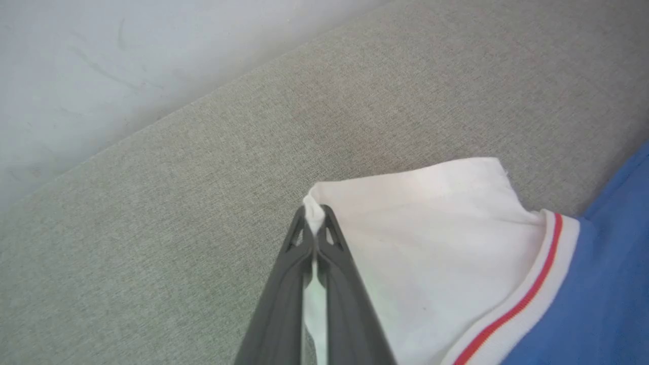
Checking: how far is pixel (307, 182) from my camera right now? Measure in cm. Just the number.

16.4

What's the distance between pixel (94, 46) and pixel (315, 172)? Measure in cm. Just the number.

24.5

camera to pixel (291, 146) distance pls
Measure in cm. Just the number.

17.6

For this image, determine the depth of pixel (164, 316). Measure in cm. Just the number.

13.9

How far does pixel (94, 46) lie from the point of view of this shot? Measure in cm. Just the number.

22.4

